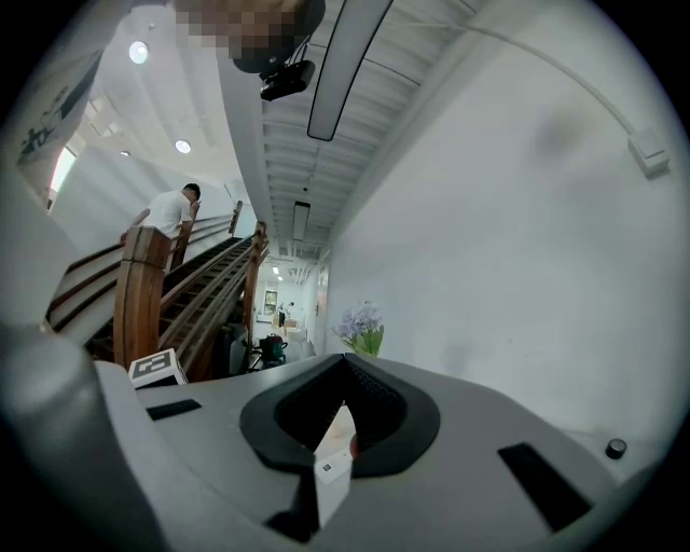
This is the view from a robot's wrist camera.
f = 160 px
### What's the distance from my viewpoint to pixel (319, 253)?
I'd say 3.81 metres.

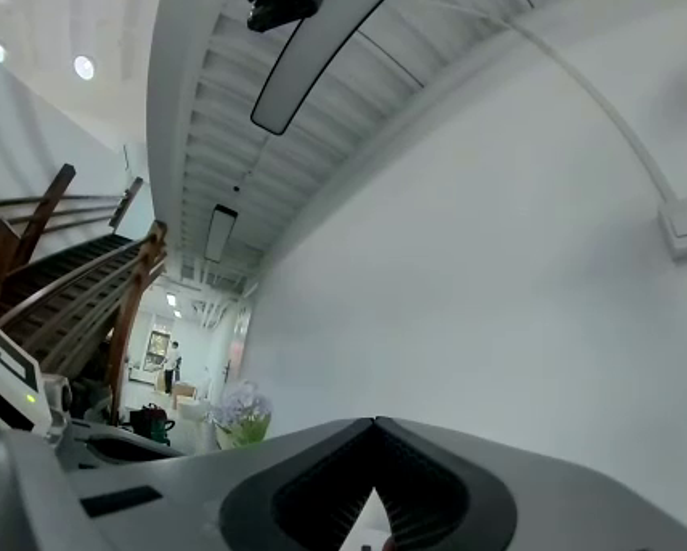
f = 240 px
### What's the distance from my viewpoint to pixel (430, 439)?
I'd say 0.08 metres.

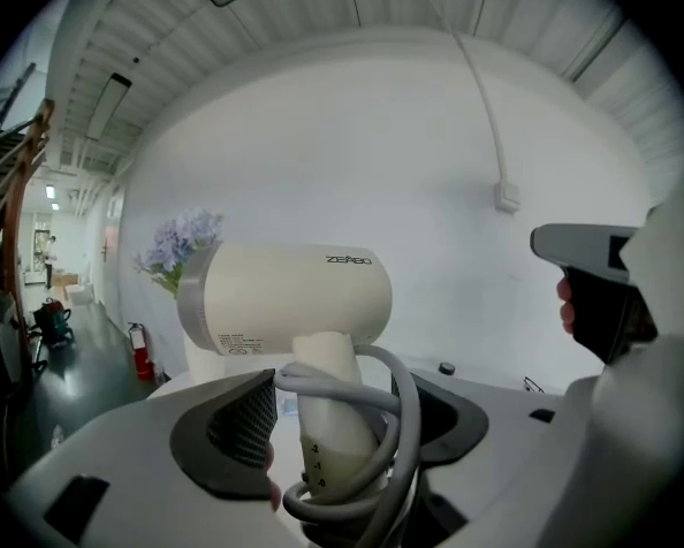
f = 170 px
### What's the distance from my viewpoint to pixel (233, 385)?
I'd say 0.07 metres.

